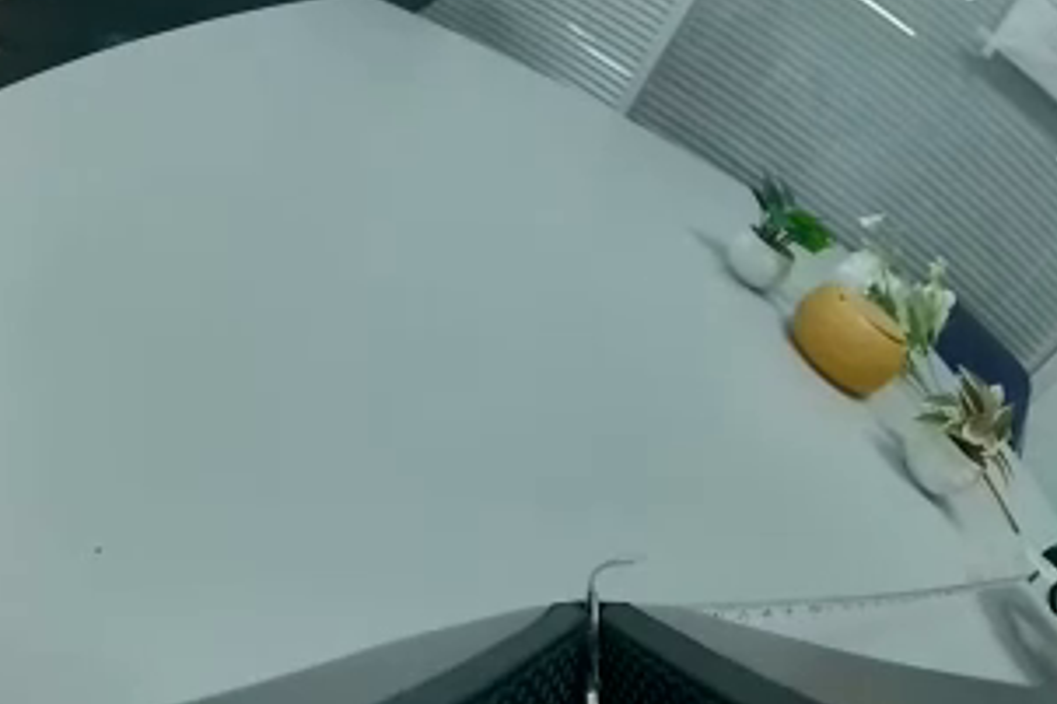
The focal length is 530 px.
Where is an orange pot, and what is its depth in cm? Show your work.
Position in the image: (845, 334)
Endpoints: (805, 296), (890, 381)
Apparent size = √((890 − 805)² + (381 − 296)²) = 120 px
Actual size ≈ 9.8 cm
Depth = focal length × actual size / apparent size = 530 × 9.8 / 120 = 43.3 cm
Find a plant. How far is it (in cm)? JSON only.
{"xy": [782, 225], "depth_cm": 46.2}
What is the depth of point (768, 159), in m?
1.06
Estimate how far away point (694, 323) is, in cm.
36.5
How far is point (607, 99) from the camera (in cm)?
111.7
